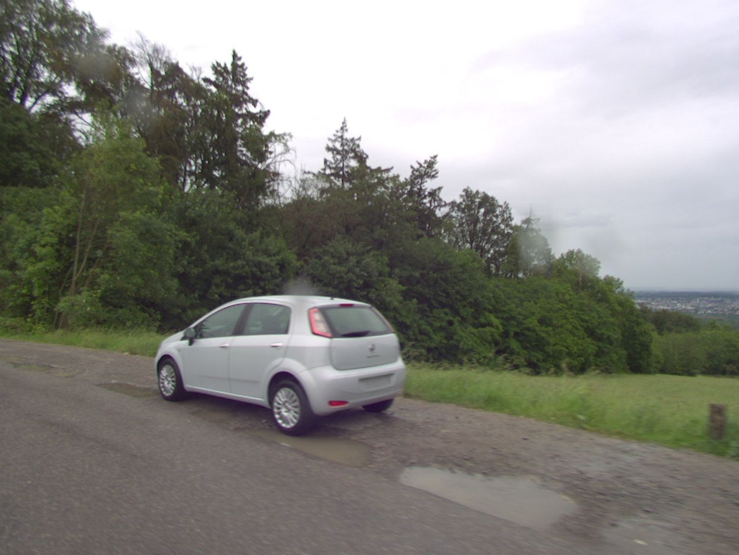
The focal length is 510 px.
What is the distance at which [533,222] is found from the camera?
80.1 metres

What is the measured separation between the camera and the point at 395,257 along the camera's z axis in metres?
50.0

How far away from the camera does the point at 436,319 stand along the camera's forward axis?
50.9 metres

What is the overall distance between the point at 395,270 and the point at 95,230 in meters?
30.8

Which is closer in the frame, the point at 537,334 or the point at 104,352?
the point at 104,352

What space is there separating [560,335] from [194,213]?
176 ft

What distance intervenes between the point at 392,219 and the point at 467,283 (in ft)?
40.4

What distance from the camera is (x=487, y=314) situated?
5765 centimetres

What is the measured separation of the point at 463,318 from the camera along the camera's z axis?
55197mm

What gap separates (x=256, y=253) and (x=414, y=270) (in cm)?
2094

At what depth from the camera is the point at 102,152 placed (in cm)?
235

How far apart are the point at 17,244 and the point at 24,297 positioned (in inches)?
104

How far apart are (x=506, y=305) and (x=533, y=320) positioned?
3699mm

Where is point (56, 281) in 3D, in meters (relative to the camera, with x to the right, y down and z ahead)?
(-14.86, 0.19, 23.72)

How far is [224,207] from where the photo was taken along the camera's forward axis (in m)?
33.8

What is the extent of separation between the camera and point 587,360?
245 ft

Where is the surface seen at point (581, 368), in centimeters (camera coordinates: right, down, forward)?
(3176, 1327, 7775)

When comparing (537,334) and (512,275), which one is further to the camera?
(512,275)

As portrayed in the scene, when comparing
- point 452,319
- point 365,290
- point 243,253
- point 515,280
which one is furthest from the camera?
point 515,280

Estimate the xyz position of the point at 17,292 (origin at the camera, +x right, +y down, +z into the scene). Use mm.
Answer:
(-18540, 740, 26167)

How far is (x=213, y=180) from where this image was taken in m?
45.9

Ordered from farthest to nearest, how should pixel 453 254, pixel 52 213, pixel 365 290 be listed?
pixel 453 254
pixel 365 290
pixel 52 213

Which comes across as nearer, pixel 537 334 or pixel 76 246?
pixel 76 246
